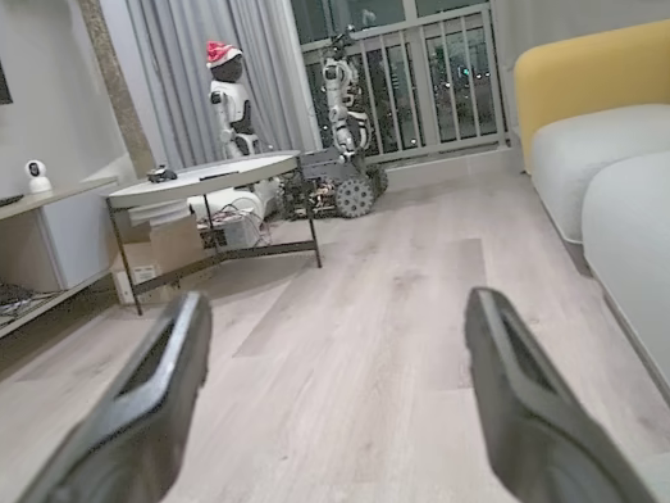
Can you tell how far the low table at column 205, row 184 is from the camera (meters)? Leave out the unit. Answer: 2.27
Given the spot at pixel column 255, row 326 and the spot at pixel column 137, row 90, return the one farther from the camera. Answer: spot at pixel column 137, row 90
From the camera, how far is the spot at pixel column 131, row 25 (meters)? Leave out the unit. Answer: 3.53
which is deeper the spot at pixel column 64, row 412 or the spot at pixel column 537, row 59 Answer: spot at pixel column 537, row 59
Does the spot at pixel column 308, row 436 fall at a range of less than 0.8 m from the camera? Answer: no
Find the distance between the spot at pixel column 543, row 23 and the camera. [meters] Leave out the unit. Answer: 3.38
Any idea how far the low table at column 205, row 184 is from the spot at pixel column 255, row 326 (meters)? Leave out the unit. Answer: 0.56
